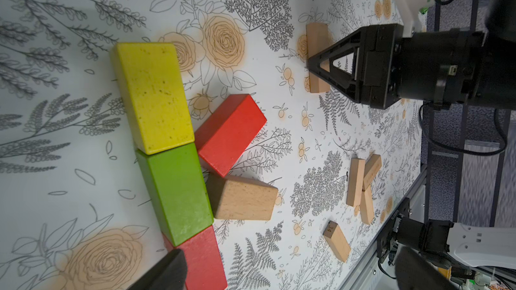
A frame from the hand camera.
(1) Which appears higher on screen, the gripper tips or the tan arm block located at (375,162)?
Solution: the tan arm block located at (375,162)
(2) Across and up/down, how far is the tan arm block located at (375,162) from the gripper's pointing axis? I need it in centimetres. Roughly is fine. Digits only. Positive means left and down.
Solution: -16, 14
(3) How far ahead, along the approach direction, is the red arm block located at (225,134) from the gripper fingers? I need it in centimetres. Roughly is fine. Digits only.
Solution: 8
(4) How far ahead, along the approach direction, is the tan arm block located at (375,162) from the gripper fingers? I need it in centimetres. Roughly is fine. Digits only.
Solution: 28
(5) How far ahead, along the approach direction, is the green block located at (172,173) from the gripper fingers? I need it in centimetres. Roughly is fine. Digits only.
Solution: 5
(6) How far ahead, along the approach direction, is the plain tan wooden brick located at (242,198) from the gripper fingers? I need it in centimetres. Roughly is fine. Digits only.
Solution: 8
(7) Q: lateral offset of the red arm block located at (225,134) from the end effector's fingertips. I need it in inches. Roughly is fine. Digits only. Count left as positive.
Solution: 2
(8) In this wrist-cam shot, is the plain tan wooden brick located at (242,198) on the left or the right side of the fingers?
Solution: left
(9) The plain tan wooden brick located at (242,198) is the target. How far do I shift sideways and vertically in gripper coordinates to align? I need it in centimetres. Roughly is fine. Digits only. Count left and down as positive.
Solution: 4, 4
